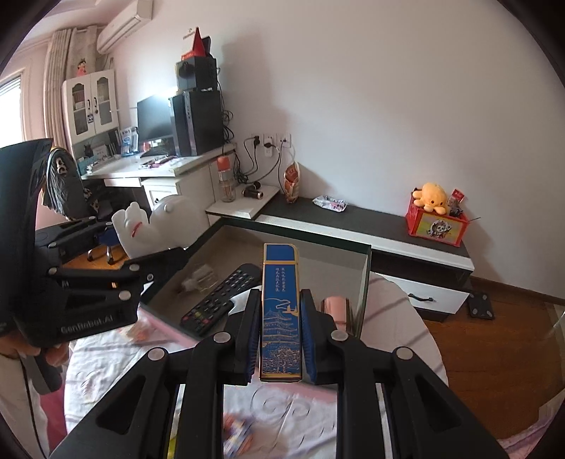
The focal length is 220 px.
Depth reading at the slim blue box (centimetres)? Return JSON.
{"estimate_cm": 9}

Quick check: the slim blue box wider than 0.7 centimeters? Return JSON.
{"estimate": true}

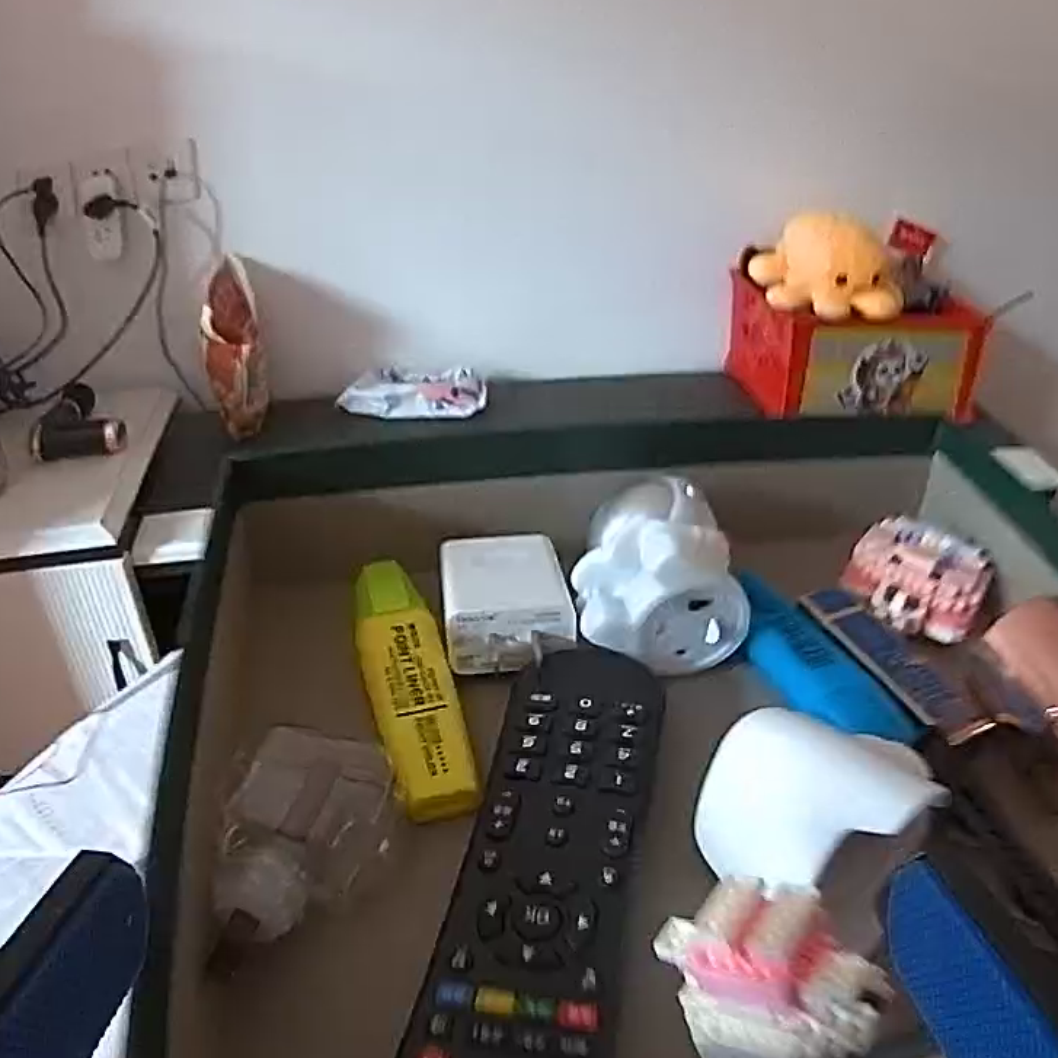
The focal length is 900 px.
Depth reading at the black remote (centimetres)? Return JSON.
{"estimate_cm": 17}

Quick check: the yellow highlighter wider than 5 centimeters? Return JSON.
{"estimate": false}

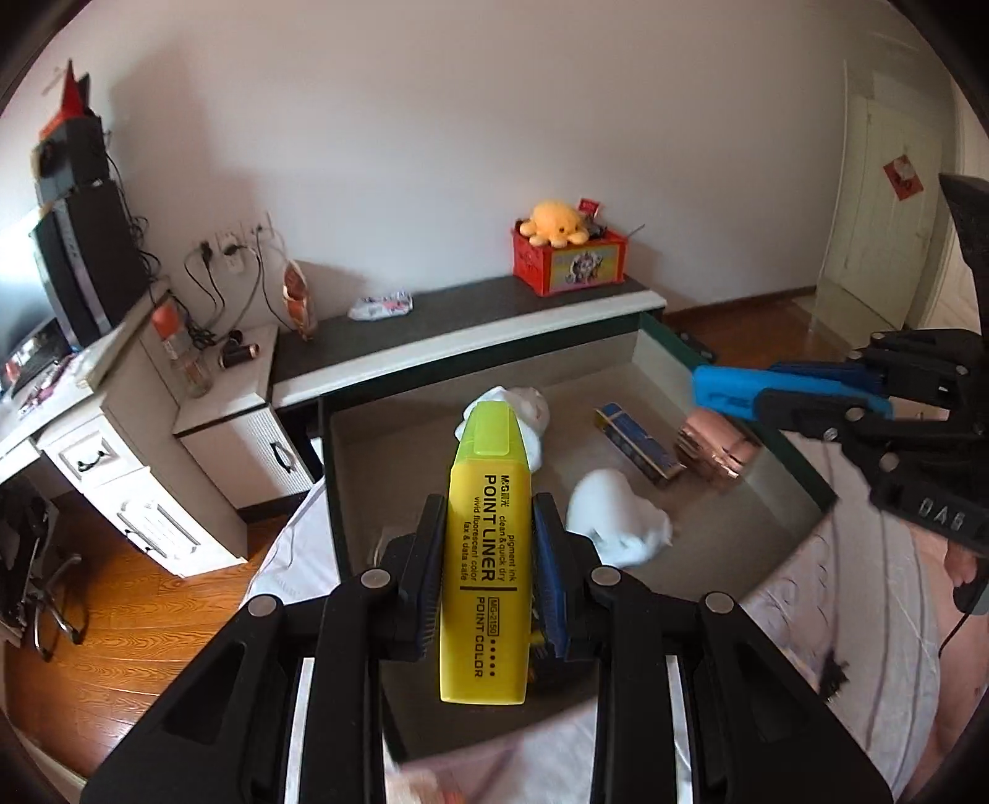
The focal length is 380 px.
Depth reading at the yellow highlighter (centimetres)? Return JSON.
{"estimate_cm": 9}

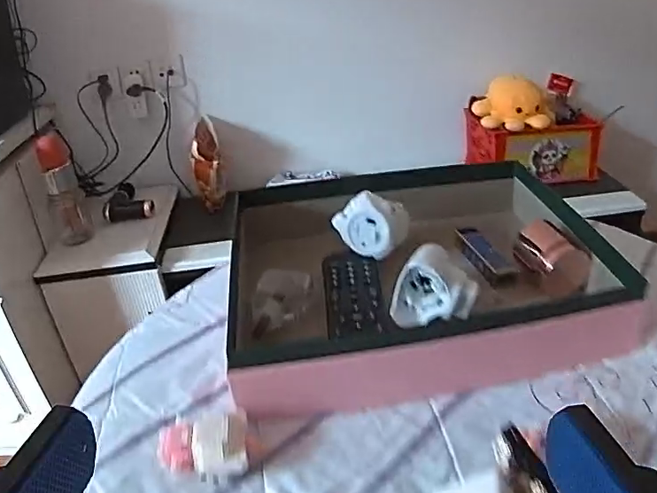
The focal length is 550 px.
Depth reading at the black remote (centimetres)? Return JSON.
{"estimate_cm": 39}

